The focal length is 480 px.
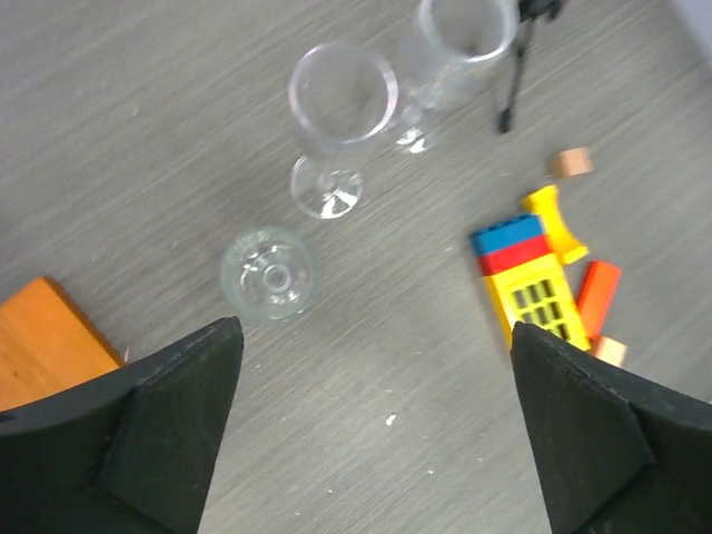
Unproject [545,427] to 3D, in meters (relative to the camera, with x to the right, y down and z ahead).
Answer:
(0.047, 0.040, 0.116)

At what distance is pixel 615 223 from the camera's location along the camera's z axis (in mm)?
482

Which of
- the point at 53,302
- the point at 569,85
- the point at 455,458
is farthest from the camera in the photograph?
the point at 569,85

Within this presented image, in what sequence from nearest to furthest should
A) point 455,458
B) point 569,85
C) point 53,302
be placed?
point 53,302
point 455,458
point 569,85

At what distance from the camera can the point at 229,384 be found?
0.464 ft

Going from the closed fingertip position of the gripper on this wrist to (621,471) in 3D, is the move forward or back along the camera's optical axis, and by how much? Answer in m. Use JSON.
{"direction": "back", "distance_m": 0.070}

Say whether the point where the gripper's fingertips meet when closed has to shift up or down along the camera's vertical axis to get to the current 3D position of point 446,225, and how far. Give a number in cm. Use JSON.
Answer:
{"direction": "up", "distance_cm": 5.9}

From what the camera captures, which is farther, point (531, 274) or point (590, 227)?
point (590, 227)

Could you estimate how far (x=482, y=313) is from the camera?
1.516 ft

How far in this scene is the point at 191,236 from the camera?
0.440 m

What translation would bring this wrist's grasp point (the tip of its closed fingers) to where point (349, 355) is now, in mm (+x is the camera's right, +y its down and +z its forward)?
(-10, 63, 298)

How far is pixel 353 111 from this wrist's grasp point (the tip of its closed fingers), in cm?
15.2

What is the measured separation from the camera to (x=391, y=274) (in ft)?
1.496

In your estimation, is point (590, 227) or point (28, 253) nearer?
point (28, 253)

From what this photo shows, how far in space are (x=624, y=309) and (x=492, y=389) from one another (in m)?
0.164

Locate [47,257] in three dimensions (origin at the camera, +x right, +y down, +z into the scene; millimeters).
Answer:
(-265, -8, 427)

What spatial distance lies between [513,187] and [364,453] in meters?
0.295

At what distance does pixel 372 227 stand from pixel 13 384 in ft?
1.064

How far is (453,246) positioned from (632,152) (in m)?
0.223

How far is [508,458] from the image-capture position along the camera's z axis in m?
0.456

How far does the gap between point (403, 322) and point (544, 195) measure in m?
0.182

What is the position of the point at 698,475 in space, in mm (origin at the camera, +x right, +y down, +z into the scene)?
(44, 27, 59)

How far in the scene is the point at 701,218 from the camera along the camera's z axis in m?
0.493

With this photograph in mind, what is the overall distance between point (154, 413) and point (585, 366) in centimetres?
8.8

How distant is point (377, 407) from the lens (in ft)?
1.467

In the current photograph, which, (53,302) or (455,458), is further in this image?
(455,458)

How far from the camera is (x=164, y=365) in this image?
0.104 meters
